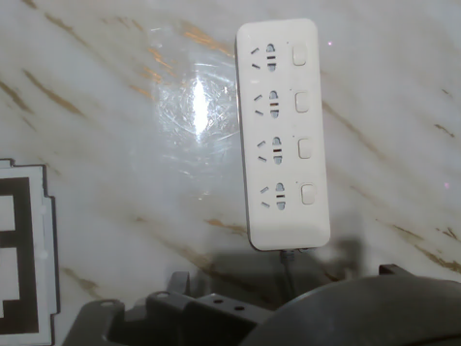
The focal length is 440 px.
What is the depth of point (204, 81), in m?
0.43
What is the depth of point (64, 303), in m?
0.43
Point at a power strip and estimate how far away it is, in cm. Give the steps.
Location: (280, 95)
Edge pixels: (275, 22), (289, 248)
Apparent size = √((289 - 275)² + (248 - 22)²) = 226 px
True size ≈ 20.9 cm
Depth = focal length × true size / apparent size = 440 × 20.9 / 226 = 40.7 cm
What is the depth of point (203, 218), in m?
0.43
